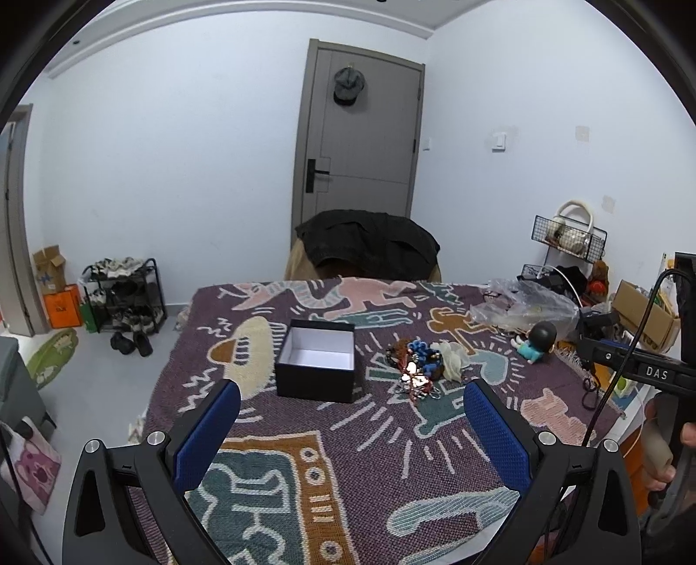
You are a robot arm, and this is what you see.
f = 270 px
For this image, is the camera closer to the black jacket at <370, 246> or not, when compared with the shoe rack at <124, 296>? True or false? true
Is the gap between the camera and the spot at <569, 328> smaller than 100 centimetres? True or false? true
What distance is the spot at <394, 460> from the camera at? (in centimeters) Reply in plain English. The depth is 26.6 centimetres.
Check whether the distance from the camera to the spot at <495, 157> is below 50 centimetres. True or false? false
